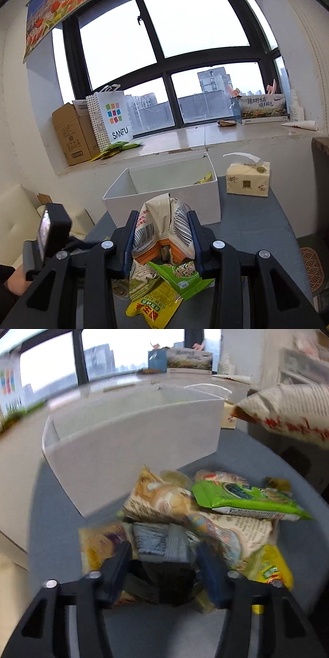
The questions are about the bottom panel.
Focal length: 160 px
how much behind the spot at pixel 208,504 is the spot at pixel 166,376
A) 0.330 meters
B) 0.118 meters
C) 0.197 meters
A
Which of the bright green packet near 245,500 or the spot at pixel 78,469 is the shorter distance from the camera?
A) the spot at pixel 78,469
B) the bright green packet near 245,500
B
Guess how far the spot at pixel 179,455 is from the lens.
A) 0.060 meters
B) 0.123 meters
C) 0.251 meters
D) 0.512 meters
C
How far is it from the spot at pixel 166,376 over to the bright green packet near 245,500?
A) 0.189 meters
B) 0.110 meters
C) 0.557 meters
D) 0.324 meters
C
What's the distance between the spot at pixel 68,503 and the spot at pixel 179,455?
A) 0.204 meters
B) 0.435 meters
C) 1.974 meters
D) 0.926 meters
A
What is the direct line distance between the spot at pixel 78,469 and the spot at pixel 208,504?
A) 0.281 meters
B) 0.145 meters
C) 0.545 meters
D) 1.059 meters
B
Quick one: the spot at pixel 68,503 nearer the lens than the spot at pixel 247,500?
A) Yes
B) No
B
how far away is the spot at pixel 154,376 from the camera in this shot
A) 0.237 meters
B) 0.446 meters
B
